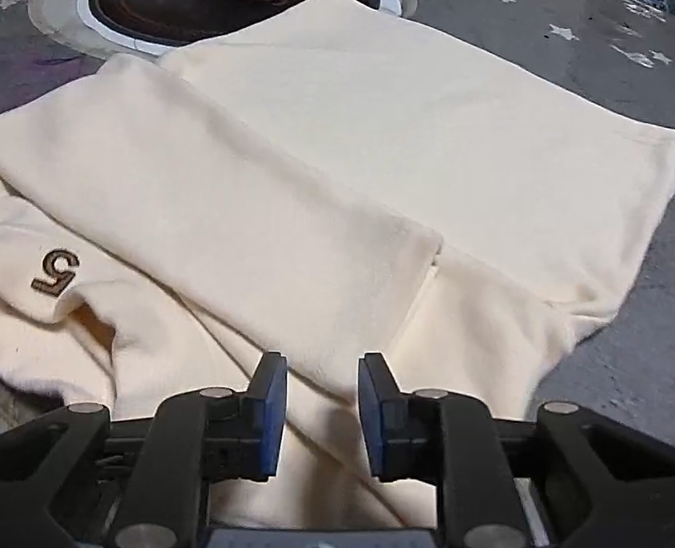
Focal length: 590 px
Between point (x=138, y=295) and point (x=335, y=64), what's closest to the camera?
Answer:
point (x=138, y=295)
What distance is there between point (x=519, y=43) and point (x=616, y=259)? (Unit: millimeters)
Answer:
239 mm
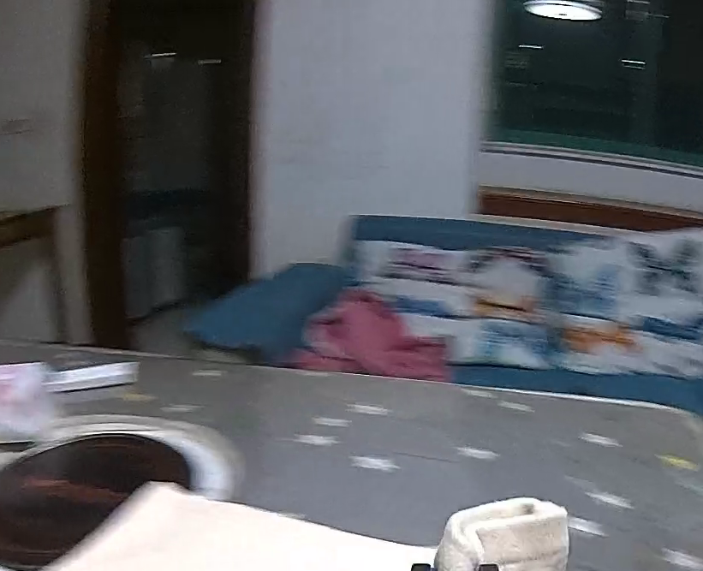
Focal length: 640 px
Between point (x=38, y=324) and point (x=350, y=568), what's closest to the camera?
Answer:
point (x=350, y=568)
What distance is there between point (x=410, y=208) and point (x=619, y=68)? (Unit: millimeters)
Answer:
1250 mm
